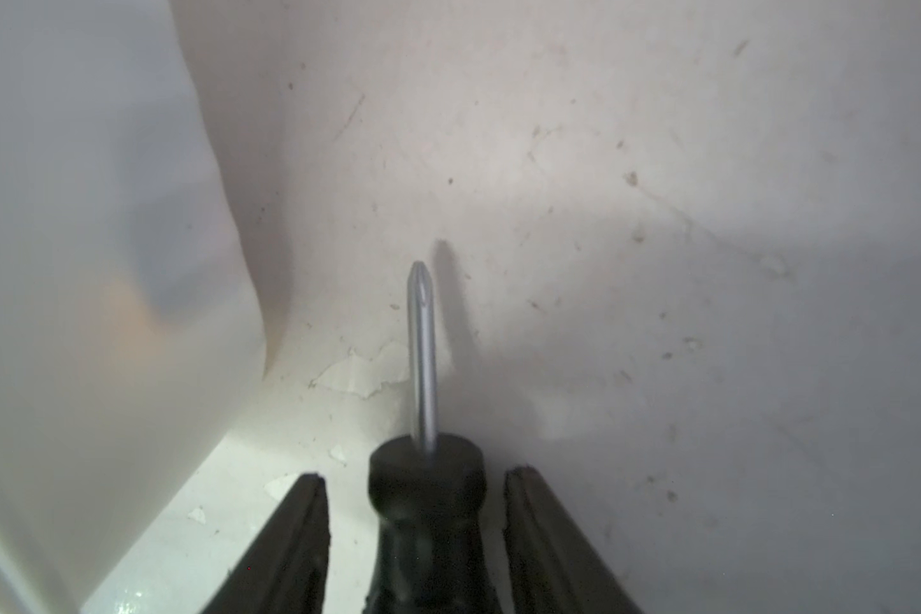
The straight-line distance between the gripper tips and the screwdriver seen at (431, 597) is 2 centimetres.
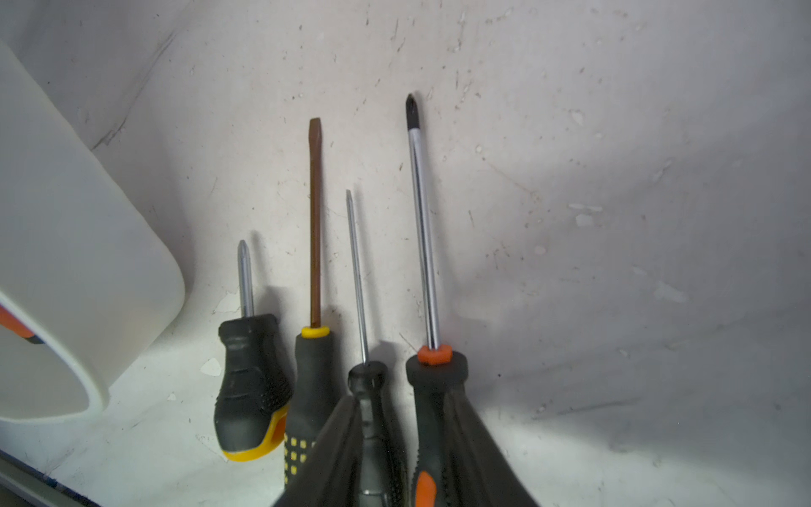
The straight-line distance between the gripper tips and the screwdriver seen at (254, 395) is 8 centimetres.
